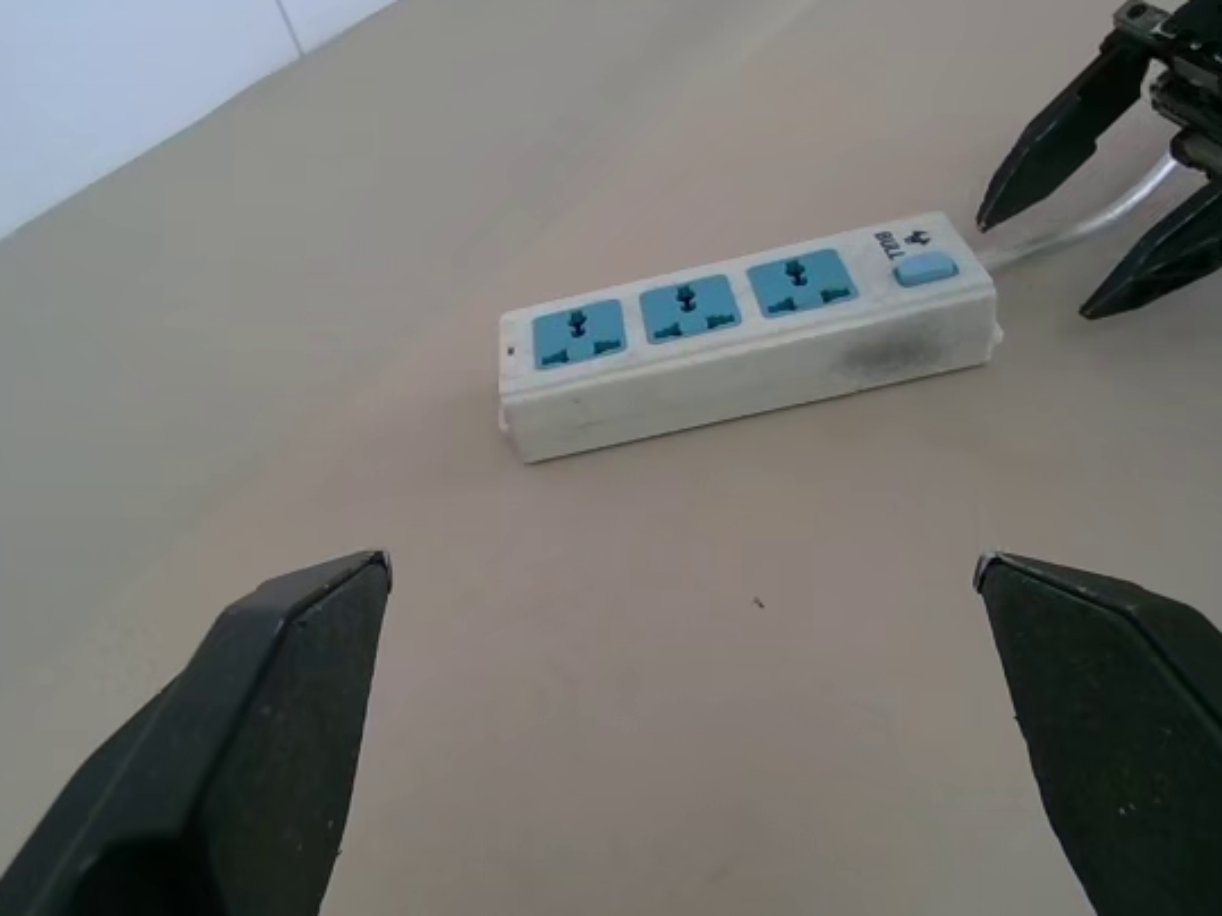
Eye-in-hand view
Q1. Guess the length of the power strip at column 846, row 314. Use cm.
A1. 16.8 centimeters

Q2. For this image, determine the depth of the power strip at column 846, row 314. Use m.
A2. 0.302 meters

